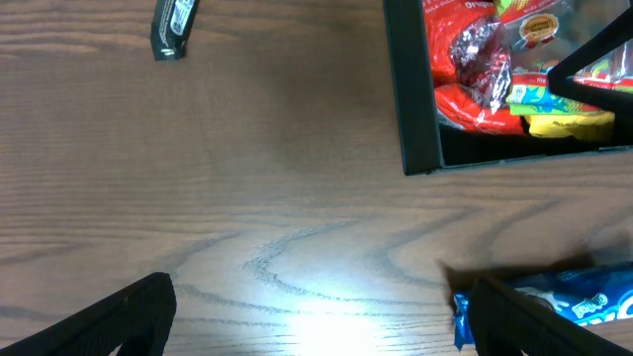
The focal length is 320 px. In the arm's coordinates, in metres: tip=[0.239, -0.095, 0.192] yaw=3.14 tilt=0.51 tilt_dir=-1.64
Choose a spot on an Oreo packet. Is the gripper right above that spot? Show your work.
Oreo packet: pixel (172, 21)
Where the gripper would land: (309, 227)
Offset right in the image ≈ -0.123 m
Offset up in the image ≈ 0.181 m
Image right, in the arm's axes = (cos(yaw), sin(yaw)) = (cos(3.14), sin(3.14)) = (-1.000, 0.002)
Image up, in the arm's axes = (-sin(yaw), cos(yaw)) = (-0.002, -1.000)
Move = offset right × image right + offset up × image up = -0.123 × (-1.000, 0.002) + 0.181 × (-0.002, -1.000) = (0.123, -0.181) m
New position = tip + move = (0.239, -0.095) + (0.123, -0.181) = (0.362, -0.276) m
Distance to move = √(0.123² + (-0.181)²) = 0.219 m
Lined up (within 0.02 m)? 0.219 ≥ 0.02, so no
